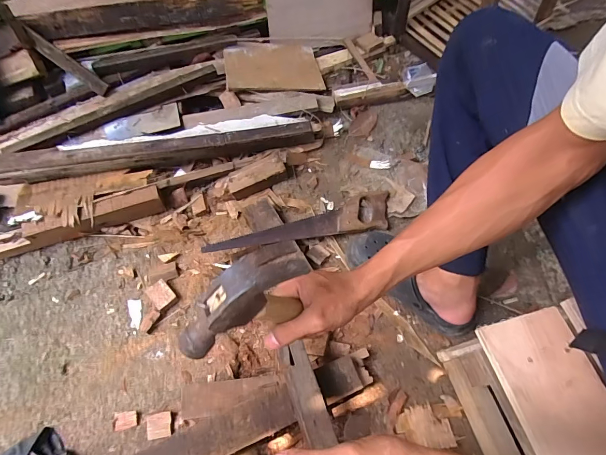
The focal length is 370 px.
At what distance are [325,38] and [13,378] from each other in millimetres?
1135

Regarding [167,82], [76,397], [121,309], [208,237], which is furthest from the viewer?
[167,82]

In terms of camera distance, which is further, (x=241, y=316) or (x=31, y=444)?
(x=31, y=444)

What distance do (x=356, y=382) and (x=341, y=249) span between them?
28.4 cm

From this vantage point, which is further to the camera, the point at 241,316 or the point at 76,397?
the point at 76,397

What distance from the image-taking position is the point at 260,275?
0.966 feet

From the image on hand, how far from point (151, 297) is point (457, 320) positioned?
1.923ft

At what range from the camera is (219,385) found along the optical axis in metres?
0.645

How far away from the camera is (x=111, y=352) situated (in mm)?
704

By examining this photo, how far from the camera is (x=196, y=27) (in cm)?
100.4

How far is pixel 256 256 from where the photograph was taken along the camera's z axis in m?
0.307

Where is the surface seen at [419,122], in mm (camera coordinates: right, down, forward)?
(317, -286, 999)

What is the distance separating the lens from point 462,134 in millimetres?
536

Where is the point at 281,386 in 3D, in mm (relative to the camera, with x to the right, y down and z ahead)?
(-37, 278, 638)

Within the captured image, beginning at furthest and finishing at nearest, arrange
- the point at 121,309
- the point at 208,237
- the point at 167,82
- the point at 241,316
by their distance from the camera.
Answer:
1. the point at 167,82
2. the point at 208,237
3. the point at 121,309
4. the point at 241,316

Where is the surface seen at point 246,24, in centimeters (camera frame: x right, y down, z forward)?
(-15.9, -57.5, 103.9)

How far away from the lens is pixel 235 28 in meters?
1.030

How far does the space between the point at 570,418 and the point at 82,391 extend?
29.93 inches

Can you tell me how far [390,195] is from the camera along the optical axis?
2.814ft

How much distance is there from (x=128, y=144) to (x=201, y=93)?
239 millimetres

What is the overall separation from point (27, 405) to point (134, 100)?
67.5 cm

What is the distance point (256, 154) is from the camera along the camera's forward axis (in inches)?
35.79

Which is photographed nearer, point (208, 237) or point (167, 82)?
point (208, 237)
